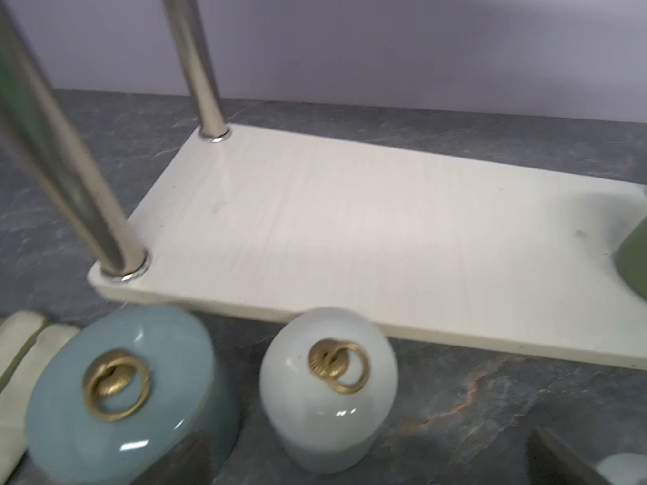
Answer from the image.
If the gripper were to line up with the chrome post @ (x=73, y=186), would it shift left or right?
Left.

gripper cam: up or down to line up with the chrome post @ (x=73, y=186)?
Up.

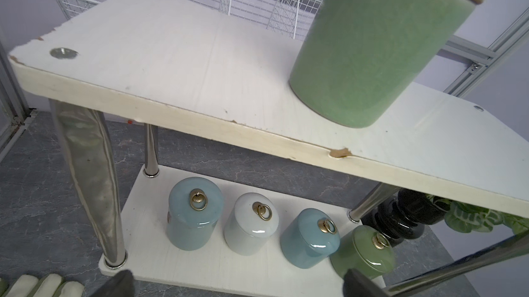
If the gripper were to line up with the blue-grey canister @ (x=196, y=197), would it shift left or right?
Left.

